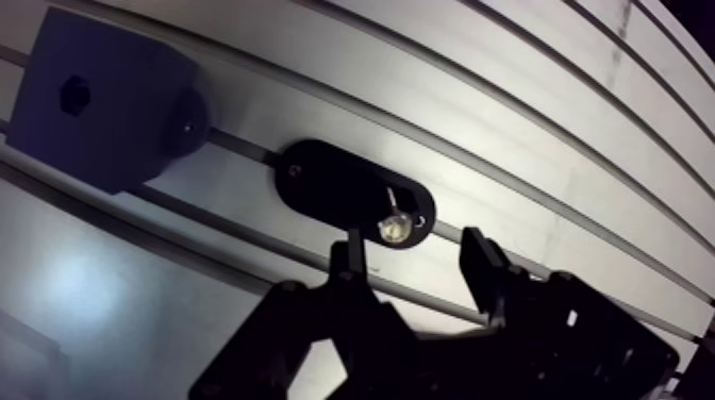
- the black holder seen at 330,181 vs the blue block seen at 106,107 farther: The black holder
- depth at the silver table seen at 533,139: 26.2 cm
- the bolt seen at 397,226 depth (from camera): 23.3 cm
